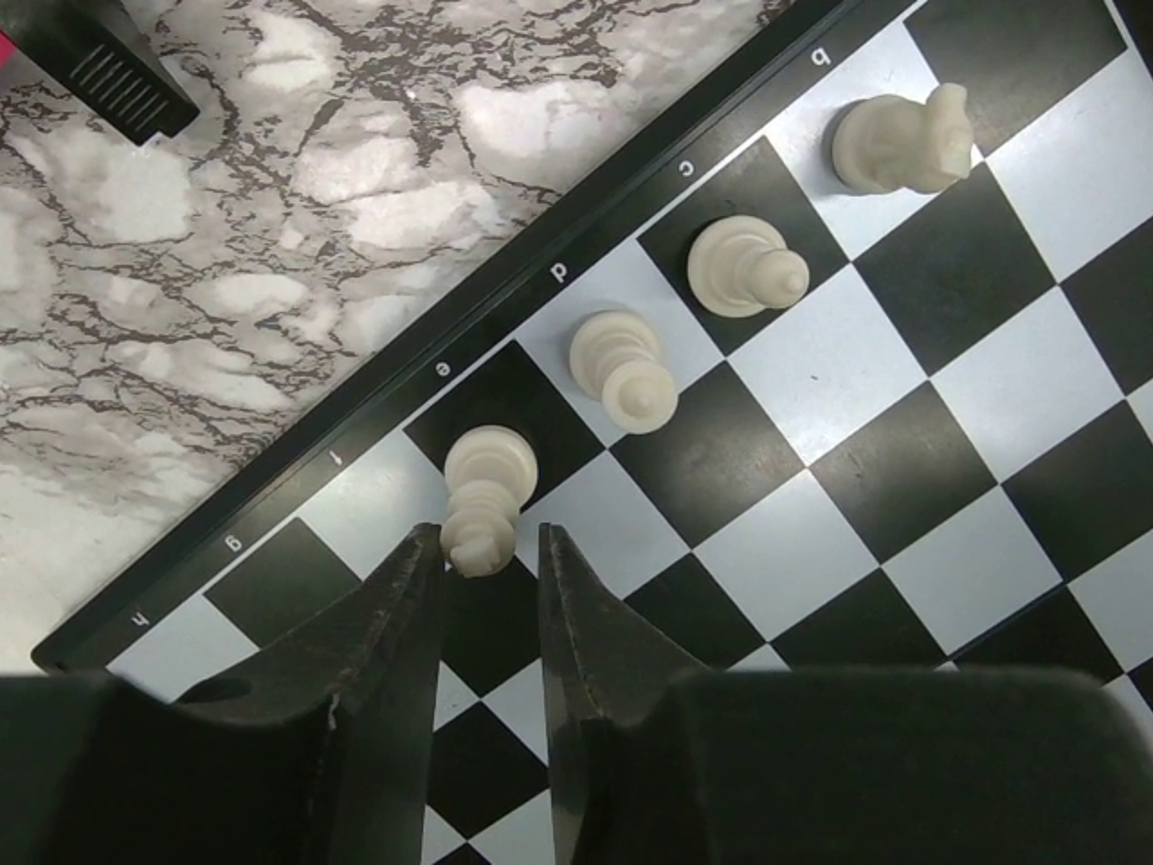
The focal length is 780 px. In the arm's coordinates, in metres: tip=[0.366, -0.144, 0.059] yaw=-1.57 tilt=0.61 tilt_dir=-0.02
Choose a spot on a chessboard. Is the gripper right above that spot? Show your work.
Chessboard: at (952, 482)
Spot straight below the gripper: (489, 540)
Gap right in the image: about 0.104 m
Gap up in the image: about 0.003 m
Image right, in the arm's axes = (cos(yaw), sin(yaw)) = (cos(-1.57), sin(-1.57)) = (0.001, -1.000)
Image up, in the arm's axes = (-sin(yaw), cos(yaw)) = (1.000, 0.001)
Move = gap right * image right + gap up * image up = 0.104 * (0.001, -1.000) + 0.003 * (1.000, 0.001) = (0.003, -0.104) m
Goal = tip + move = (0.366, -0.144) + (0.003, -0.104) = (0.369, -0.248) m
Length of the move = sqrt(0.003^2 + (-0.104)^2) = 0.104 m
Lined up (within 0.02 m)? 0.104 >= 0.02, so no
